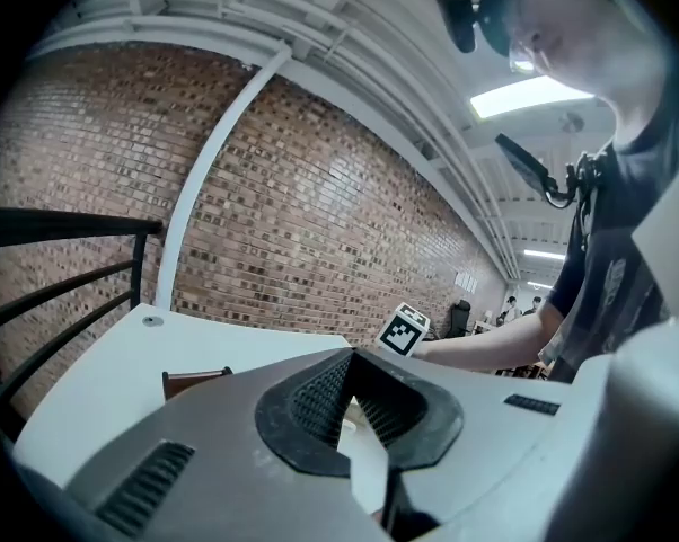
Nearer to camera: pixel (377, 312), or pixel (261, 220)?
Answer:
The closer one is pixel (261, 220).
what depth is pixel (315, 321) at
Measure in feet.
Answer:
Maybe 4.7 ft.
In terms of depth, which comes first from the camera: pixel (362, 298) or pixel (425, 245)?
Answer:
Pixel (362, 298) is in front.
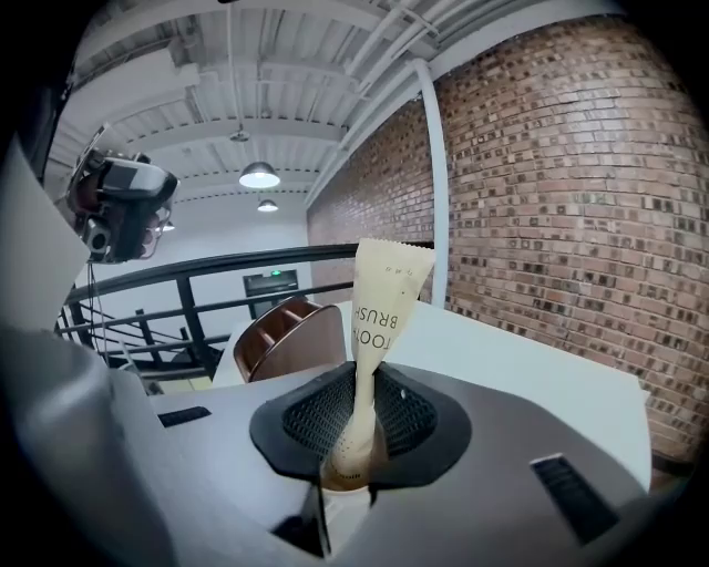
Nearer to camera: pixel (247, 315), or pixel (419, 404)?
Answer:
The closer one is pixel (419, 404).
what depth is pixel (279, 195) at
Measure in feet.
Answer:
Maybe 13.7 ft.
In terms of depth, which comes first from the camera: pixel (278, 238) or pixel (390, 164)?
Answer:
Pixel (390, 164) is in front.
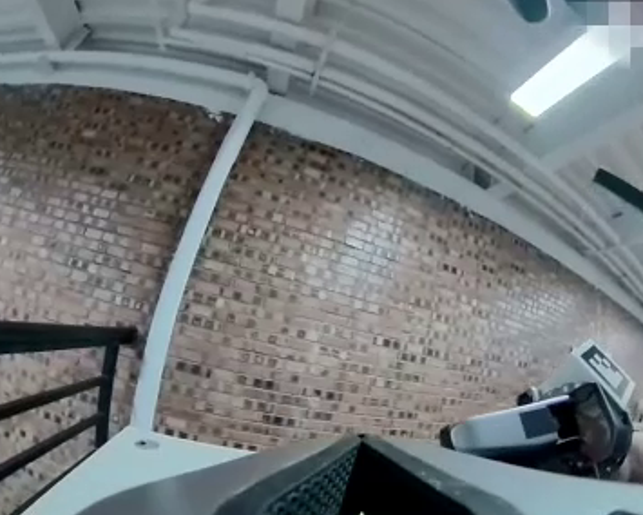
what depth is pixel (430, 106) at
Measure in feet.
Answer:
Maybe 5.4 ft.
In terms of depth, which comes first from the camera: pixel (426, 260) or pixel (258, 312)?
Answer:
Pixel (258, 312) is in front.
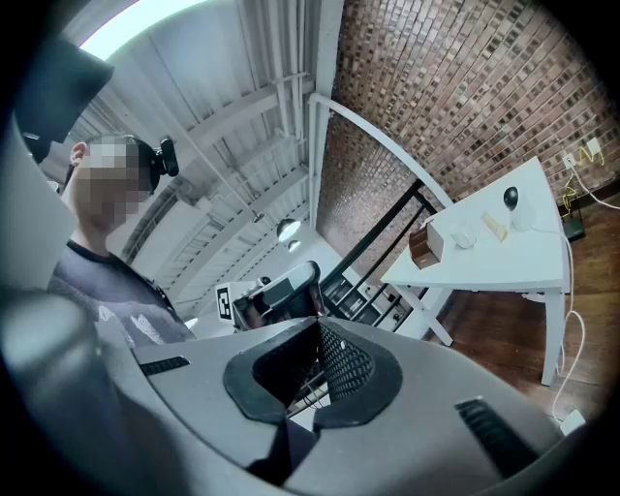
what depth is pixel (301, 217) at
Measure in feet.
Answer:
Maybe 16.7 ft.
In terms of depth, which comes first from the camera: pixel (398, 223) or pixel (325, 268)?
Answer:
Pixel (398, 223) is in front.
